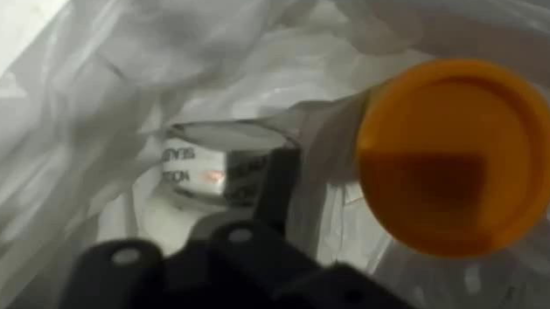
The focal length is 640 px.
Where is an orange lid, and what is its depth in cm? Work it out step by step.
Position in the image: (461, 158)
Opposite edges: (459, 59), (459, 257)
Span in pixels = 257 - 59 = 198 px
True span: about 4.9 cm
Depth = focal length * true span / span in pixels = 640 * 4.9 / 198 = 15.8 cm
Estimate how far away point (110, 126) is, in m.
0.145
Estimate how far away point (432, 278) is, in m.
0.219
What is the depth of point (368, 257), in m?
0.216
